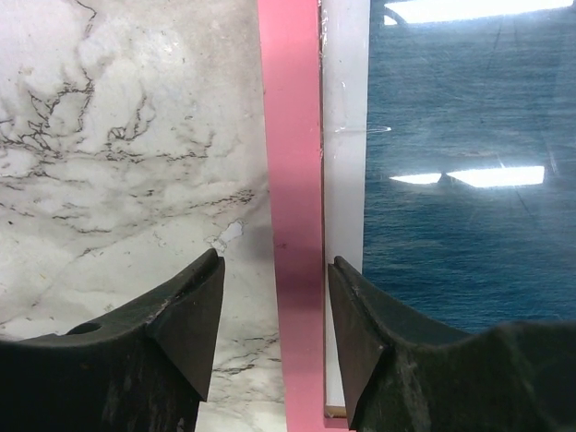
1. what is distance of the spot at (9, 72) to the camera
15.5 cm.
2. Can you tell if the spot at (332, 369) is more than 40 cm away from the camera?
No.
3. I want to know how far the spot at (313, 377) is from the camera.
17.4 cm.
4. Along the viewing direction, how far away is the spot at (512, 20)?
12.3 cm.
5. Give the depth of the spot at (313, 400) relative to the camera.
17.9 cm.
